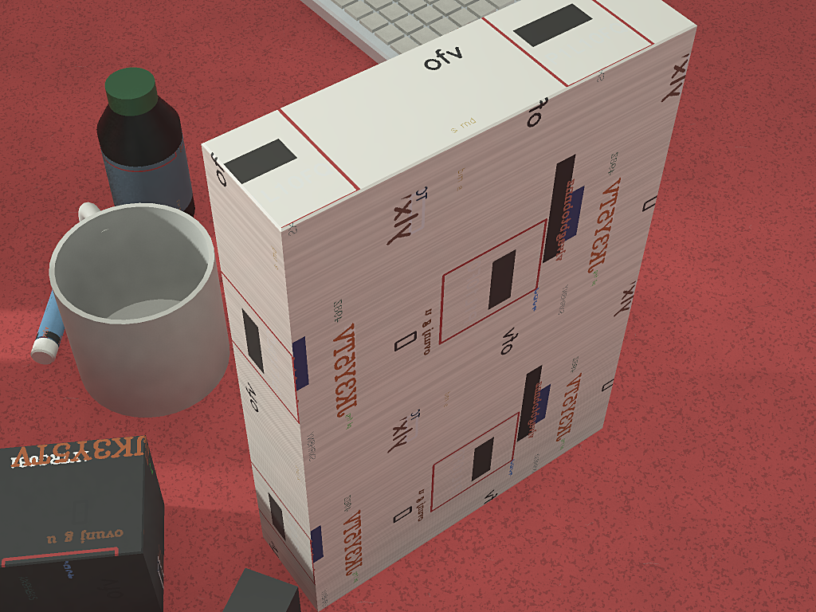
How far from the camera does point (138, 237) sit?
0.72m

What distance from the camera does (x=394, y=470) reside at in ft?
1.91

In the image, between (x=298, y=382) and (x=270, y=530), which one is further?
(x=270, y=530)

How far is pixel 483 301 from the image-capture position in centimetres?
53.0

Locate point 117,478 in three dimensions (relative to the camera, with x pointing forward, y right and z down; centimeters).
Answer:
(60.4, -14.4, 8.5)

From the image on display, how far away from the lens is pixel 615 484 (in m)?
0.69

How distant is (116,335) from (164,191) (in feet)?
0.49

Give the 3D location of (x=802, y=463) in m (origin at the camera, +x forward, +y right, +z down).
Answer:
(0.697, 0.226, 0.090)

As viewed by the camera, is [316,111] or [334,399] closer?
[316,111]

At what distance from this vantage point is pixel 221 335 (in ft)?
2.34

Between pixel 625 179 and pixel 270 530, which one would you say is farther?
pixel 270 530

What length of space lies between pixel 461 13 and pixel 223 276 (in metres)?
0.50

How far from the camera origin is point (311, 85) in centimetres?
90.6

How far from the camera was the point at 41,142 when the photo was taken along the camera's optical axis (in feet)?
2.83

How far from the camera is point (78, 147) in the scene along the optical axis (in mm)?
860

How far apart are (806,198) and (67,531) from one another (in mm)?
535

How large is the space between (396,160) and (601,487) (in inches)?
12.31

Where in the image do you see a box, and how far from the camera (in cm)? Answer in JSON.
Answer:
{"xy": [439, 271], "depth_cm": 49.2}

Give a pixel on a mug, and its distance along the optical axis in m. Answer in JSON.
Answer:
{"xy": [138, 283], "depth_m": 0.751}
